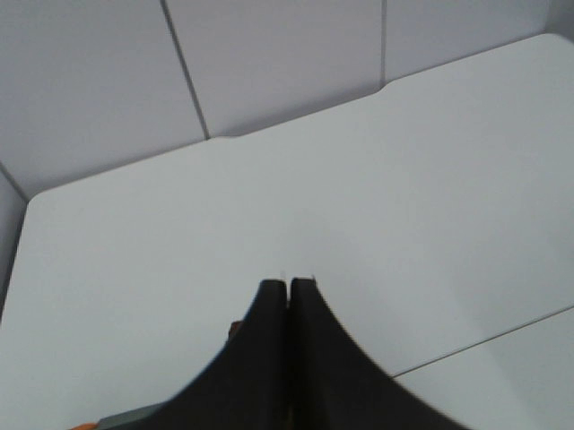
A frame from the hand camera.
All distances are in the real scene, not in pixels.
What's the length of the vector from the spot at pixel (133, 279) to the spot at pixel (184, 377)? about 201 mm
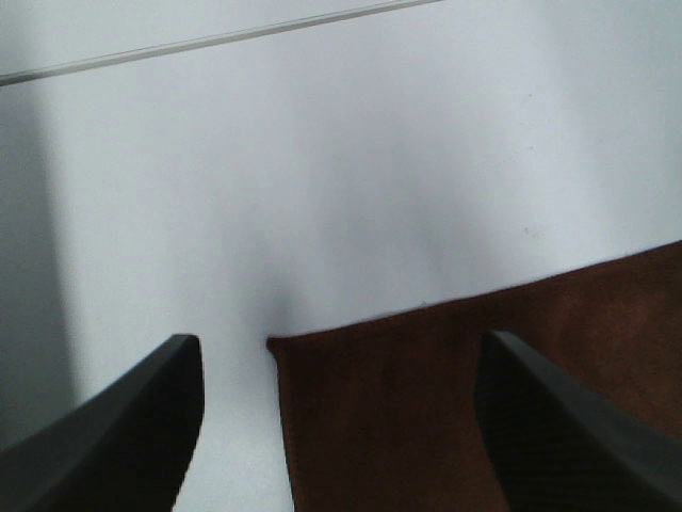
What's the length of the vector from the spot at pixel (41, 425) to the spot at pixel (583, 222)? about 258 mm
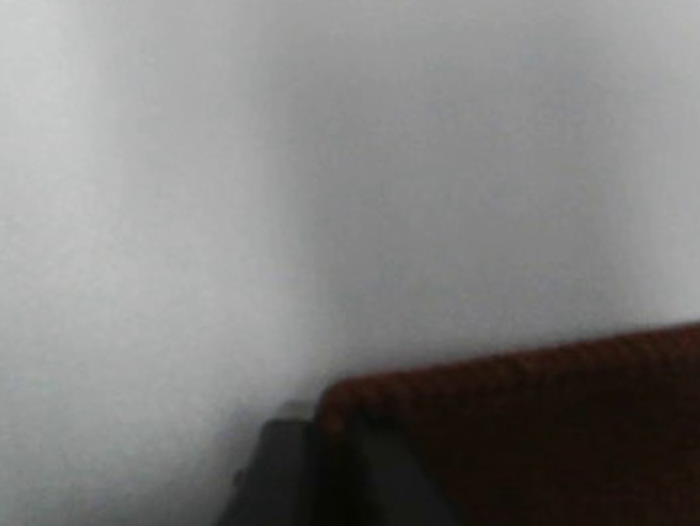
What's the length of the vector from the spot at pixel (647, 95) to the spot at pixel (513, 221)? about 23 mm
